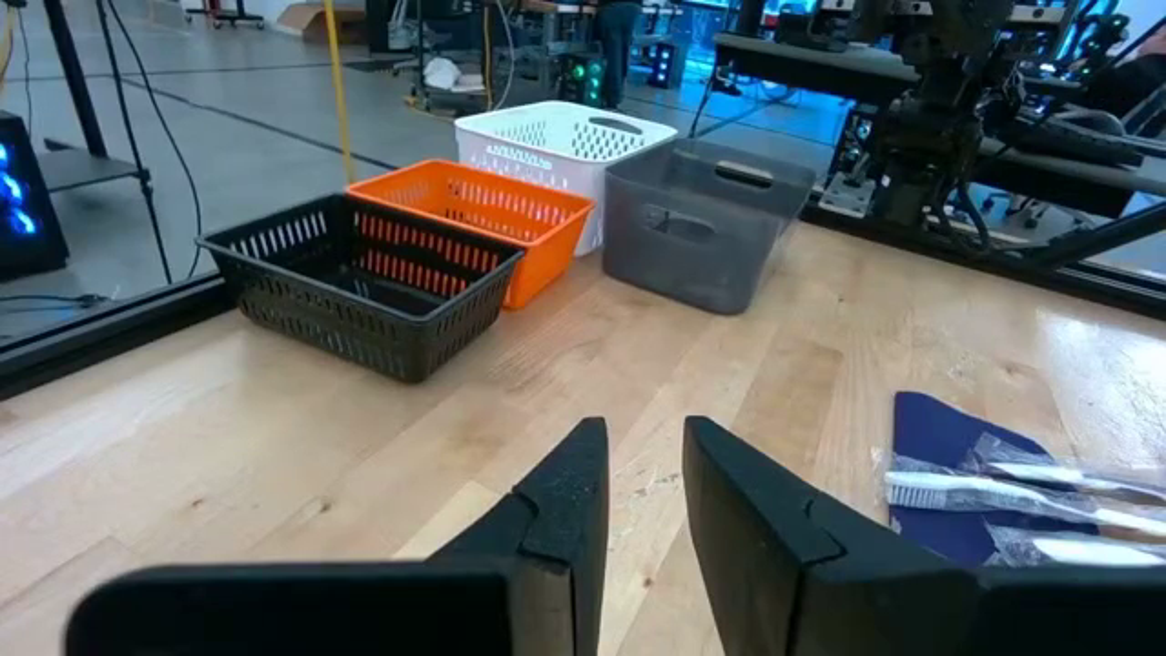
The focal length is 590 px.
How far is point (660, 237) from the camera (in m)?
0.432
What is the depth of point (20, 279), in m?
1.858
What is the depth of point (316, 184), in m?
2.837
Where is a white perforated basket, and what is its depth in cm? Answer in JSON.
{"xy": [552, 157], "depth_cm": 45.2}
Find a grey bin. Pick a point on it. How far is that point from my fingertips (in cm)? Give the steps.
Where the fingertips would meet: at (642, 437), depth: about 11.0 cm
Grey bin: at (705, 212), depth: about 41.0 cm
Forward = object depth - fingertip depth = 41.0 - 11.0 = 30.0 cm
Right of the fingertips: about 7.2 cm
Down from the fingertips: about -10.4 cm
Total distance = sqrt(forward^2 + right^2 + down^2) = sqrt(30.0^2 + 7.2^2 + (-10.4)^2) = 32.6 cm
